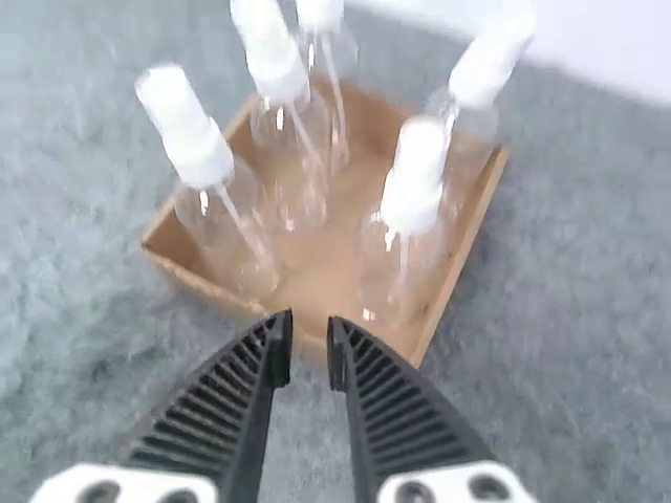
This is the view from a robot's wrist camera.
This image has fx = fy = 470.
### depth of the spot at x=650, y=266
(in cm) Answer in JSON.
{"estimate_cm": 32.0}

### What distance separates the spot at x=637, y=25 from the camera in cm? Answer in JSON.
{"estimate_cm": 33.6}

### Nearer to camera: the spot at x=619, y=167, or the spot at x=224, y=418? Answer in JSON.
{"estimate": "spot at x=224, y=418"}

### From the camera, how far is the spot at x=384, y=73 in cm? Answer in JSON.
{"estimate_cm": 41.9}

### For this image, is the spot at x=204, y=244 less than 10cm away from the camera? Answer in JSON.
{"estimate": false}

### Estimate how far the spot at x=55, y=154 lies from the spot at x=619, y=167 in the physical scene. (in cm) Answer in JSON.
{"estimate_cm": 43.1}

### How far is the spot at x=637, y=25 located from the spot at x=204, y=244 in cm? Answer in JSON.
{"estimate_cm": 33.6}

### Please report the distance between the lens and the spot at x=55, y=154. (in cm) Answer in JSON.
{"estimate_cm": 35.7}

